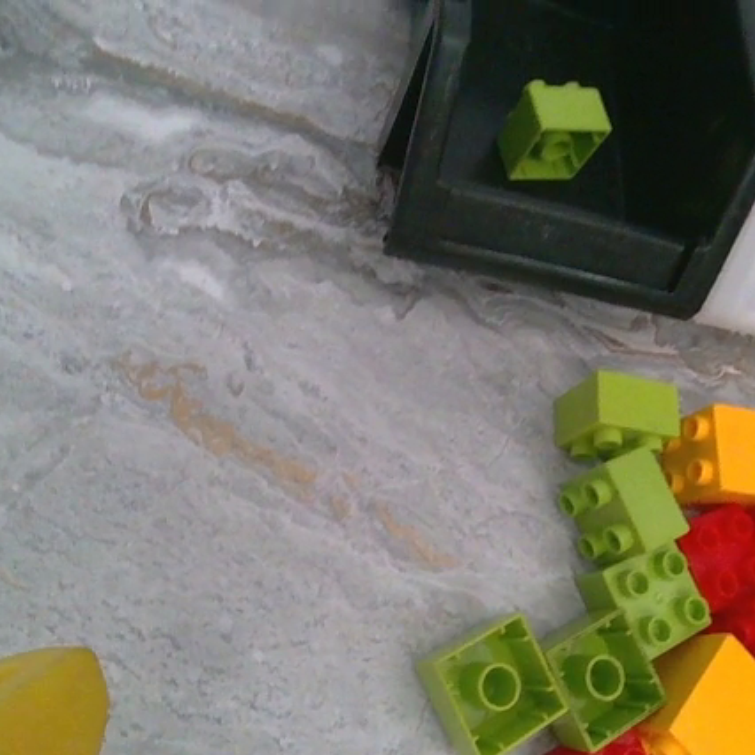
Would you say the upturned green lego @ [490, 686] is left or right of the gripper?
right

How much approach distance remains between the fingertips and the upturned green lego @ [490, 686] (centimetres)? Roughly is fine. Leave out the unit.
9

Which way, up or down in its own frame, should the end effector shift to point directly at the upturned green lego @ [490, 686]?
down

